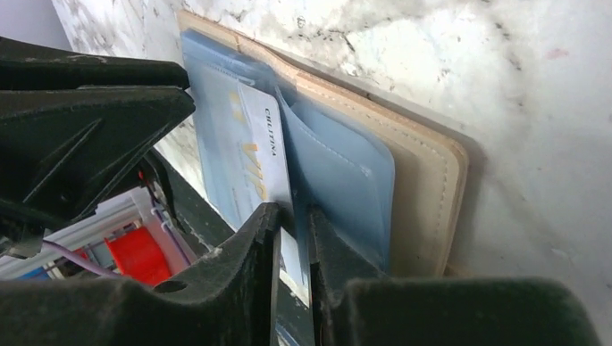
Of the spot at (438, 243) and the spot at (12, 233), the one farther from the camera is the spot at (12, 233).
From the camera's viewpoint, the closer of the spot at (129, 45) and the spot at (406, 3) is the spot at (406, 3).
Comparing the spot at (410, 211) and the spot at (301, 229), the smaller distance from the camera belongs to the spot at (410, 211).
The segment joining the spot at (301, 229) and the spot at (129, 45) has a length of 9.2 inches.
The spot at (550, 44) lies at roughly 2.5 inches from the camera.
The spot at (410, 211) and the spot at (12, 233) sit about 6.5 inches from each other.
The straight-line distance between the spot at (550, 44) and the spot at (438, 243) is 2.2 inches.
